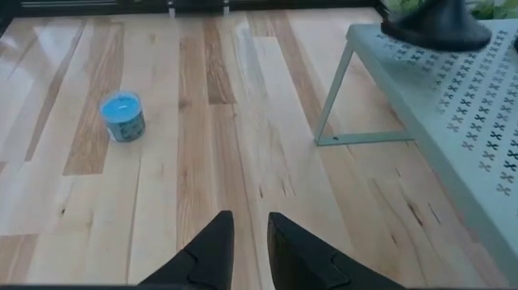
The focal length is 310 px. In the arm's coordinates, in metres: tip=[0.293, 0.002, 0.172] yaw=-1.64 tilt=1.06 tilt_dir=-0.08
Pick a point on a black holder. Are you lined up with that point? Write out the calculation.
Black holder: pixel (439, 27)
Where the gripper would land if lowered straight down: below the picture
Offset right in the picture ≈ 0.144 m
Offset up in the picture ≈ 0.163 m
Picture right, in the arm's axes = (cos(yaw), sin(yaw)) = (cos(-1.64), sin(-1.64)) = (-0.069, -0.998)
Picture up, in the arm's axes = (-sin(yaw), cos(yaw)) = (0.998, -0.069)
Move = offset right * picture right + offset up * picture up = 0.144 * (-0.069, -0.998) + 0.163 * (0.998, -0.069) = (0.153, -0.155) m
Target = tip + move = (0.293, 0.002) + (0.153, -0.155) = (0.446, -0.153) m
Length of the move = sqrt(0.153^2 + (-0.155)^2) = 0.218 m
Lined up (within 0.02 m)? 0.218 >= 0.02, so no
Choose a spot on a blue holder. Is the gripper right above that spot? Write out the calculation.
Blue holder: pixel (121, 105)
Where the gripper would land if lowered straight down: below the picture
Offset right in the picture ≈ -0.131 m
Offset up in the picture ≈ 0.248 m
Picture right, in the arm's axes = (cos(yaw), sin(yaw)) = (cos(-1.64), sin(-1.64)) = (-0.069, -0.998)
Picture up, in the arm's axes = (-sin(yaw), cos(yaw)) = (0.998, -0.069)
Move = offset right * picture right + offset up * picture up = -0.131 * (-0.069, -0.998) + 0.248 * (0.998, -0.069) = (0.257, 0.114) m
Target = tip + move = (0.293, 0.002) + (0.257, 0.114) = (0.550, 0.116) m
Length of the move = sqrt(0.257^2 + 0.114^2) = 0.281 m
Lined up (within 0.02 m)? 0.281 >= 0.02, so no
